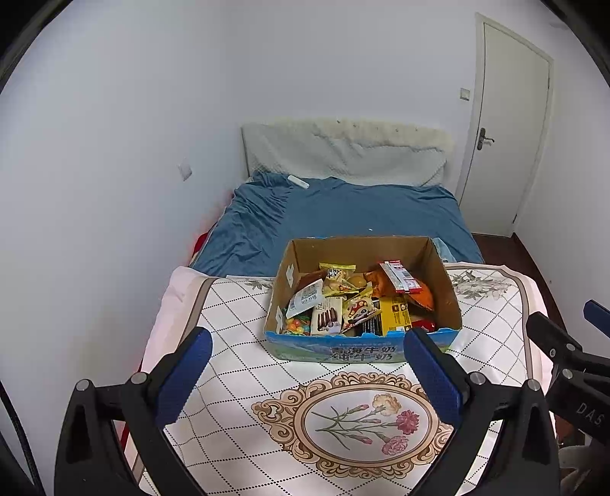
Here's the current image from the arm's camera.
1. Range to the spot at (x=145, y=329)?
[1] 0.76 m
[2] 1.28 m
[1]
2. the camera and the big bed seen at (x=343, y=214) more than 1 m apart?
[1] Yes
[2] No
[1]
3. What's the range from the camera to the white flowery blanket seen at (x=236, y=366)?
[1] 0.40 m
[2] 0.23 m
[1]
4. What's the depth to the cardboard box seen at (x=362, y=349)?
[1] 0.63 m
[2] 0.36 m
[2]
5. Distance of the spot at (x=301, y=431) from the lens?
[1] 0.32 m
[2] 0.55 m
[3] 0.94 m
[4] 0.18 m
[1]
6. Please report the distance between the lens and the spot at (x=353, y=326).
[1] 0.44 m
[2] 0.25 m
[1]
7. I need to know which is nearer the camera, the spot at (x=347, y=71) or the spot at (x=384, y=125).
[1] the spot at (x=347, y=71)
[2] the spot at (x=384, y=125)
[1]
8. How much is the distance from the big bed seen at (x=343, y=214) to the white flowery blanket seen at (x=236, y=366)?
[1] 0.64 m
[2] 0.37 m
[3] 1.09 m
[3]
